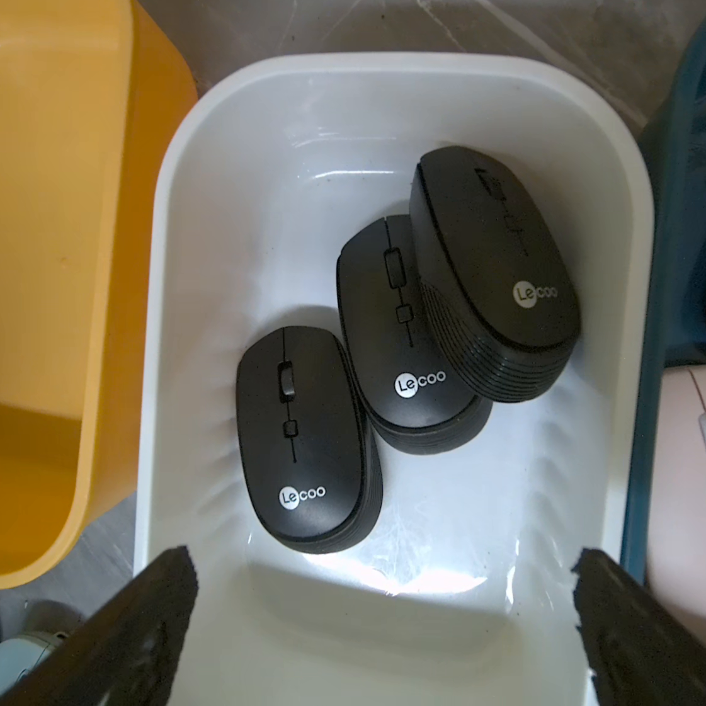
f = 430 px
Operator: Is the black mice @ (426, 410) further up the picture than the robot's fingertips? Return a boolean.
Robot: True.
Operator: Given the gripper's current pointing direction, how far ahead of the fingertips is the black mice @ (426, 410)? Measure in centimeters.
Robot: Approx. 8 centimeters.
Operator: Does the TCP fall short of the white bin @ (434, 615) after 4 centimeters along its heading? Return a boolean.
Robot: True
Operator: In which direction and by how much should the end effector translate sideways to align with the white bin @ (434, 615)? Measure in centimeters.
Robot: 3 centimeters to the right.
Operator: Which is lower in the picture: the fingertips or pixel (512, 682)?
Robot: Pixel (512, 682).
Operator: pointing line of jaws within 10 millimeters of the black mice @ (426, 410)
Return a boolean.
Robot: False
